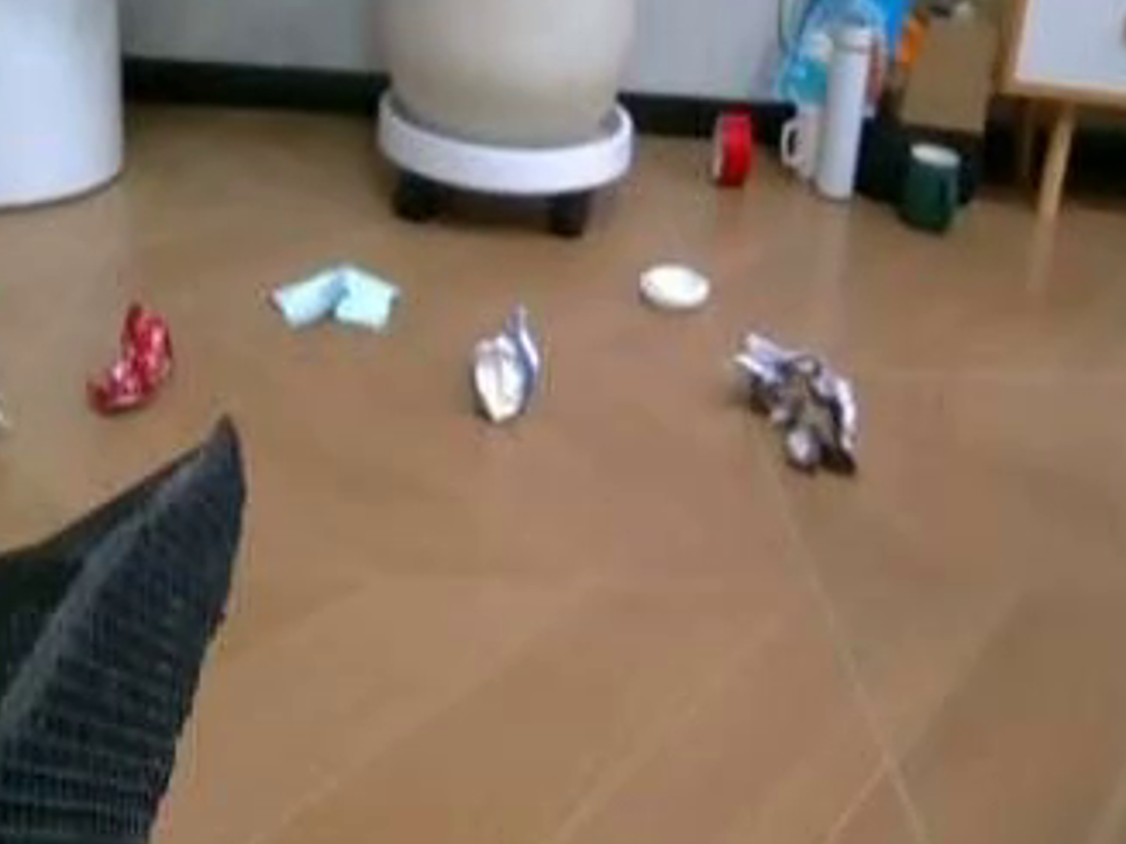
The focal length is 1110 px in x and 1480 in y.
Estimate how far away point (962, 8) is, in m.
1.862
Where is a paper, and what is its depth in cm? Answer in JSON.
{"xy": [342, 291], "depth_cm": 140.4}
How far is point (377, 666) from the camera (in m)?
0.896
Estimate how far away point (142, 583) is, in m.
0.092
